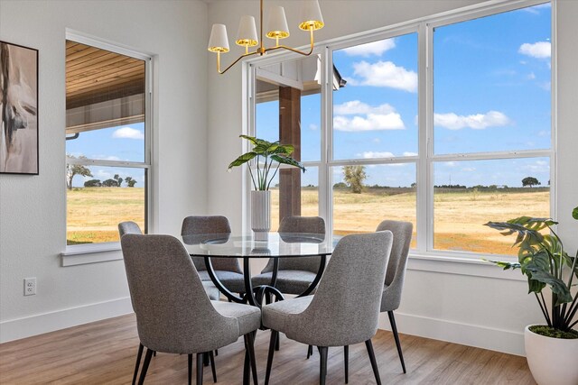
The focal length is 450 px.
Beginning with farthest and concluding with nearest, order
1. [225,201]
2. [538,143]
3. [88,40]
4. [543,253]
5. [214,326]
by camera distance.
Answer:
1. [225,201]
2. [88,40]
3. [538,143]
4. [543,253]
5. [214,326]

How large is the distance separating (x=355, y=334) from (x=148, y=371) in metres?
1.39

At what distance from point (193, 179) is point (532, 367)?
11.0ft

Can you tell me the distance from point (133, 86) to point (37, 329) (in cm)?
224

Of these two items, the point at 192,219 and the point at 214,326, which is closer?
the point at 214,326

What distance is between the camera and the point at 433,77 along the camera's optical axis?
3.45 m

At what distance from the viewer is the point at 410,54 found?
357 cm

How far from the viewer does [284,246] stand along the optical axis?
2.55 m

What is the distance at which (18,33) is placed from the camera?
3287mm

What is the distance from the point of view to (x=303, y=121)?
4.17m

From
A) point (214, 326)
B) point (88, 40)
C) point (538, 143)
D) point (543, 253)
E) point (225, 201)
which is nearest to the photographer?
point (214, 326)

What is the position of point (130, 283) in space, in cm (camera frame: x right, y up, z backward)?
(-71, -41, -200)

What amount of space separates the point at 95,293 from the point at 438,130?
3.11m

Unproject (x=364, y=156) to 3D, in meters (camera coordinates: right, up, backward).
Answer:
(0.64, 0.31, -3.81)

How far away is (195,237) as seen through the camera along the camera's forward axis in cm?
310

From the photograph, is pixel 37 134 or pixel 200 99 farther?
pixel 200 99

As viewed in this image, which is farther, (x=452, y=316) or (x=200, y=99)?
(x=200, y=99)

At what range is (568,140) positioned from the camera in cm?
282

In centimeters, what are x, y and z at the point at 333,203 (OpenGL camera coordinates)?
(40, -10, -400)

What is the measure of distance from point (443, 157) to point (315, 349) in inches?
66.7

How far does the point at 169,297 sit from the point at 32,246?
206cm

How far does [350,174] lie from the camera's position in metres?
3.89

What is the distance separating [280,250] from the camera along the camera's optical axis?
7.86ft
